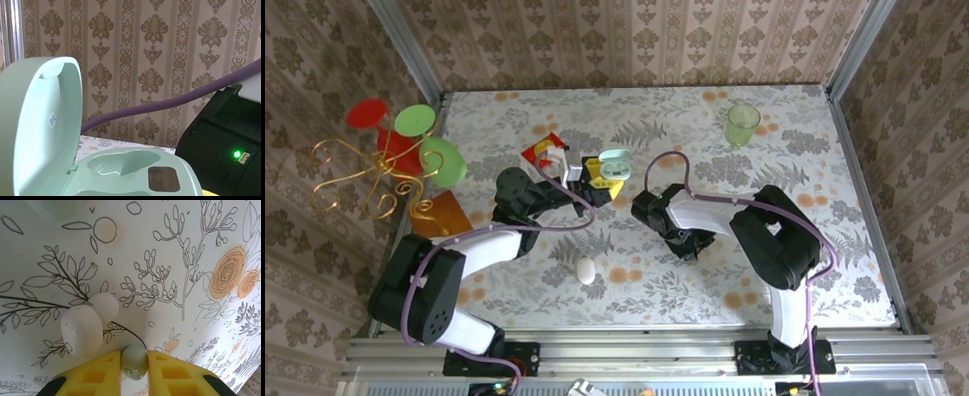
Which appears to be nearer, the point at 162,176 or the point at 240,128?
the point at 162,176

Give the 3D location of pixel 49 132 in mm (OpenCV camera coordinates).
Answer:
(-27, 12, 92)

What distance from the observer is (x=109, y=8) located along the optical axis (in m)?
0.719

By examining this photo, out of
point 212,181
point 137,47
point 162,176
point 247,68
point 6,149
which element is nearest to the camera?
point 6,149

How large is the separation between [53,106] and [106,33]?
2.198 feet

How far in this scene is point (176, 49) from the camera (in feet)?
2.320

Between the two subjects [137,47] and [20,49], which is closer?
[137,47]

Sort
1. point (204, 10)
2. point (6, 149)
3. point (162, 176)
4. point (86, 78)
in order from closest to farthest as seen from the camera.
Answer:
point (6, 149) → point (162, 176) → point (204, 10) → point (86, 78)

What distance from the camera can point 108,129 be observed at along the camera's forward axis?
0.811 m

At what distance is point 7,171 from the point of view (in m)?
0.055

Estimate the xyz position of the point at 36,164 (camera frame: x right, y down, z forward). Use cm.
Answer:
(-2.8, 2.0, 8.3)

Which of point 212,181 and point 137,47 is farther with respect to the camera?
point 137,47

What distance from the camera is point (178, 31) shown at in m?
0.695

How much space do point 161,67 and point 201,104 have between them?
0.462ft

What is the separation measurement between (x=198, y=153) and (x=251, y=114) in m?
0.040

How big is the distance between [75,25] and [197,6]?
317 mm

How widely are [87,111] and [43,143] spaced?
2.399 ft

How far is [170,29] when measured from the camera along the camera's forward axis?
2.294 ft

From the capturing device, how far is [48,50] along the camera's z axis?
78.9cm

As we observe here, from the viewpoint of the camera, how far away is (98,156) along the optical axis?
96 millimetres

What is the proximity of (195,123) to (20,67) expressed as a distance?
0.483 ft

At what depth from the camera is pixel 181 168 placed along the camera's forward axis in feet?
0.284

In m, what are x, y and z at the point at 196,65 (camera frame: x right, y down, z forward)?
(0.165, -0.081, 0.707)
